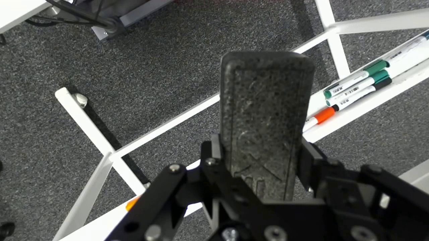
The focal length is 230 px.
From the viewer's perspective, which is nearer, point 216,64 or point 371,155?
point 216,64

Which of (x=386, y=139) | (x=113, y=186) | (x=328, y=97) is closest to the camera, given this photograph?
(x=328, y=97)

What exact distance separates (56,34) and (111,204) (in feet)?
3.087

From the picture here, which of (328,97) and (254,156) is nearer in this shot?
(254,156)

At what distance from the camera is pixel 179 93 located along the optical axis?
4.004 feet

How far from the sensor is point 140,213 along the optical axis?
0.297 ft

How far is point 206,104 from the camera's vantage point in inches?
43.15

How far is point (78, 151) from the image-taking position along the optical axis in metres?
1.218

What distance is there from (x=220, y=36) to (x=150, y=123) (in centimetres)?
58.6

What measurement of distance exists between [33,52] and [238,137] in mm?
1267

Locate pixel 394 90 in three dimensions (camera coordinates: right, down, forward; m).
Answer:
(0.395, -0.062, 0.494)

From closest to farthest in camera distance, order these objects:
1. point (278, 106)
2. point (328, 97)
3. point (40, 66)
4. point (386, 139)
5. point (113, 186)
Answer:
point (278, 106) → point (328, 97) → point (40, 66) → point (113, 186) → point (386, 139)

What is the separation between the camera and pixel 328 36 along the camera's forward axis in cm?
112.5

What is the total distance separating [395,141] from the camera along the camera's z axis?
62.54 inches

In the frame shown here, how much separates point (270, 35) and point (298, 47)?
0.607ft

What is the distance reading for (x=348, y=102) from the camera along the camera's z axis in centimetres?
48.7

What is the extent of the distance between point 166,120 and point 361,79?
37.51 inches

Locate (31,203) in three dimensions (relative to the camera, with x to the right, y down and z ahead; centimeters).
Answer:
(-98.1, 45.9, 125.9)

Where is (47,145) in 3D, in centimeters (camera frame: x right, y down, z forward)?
(-84.0, 13.2, 118.1)

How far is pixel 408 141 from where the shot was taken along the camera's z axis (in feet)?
5.292

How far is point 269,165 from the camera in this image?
5.88 inches

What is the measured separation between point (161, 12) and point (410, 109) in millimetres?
1685

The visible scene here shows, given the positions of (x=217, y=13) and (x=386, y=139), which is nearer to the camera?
(x=217, y=13)
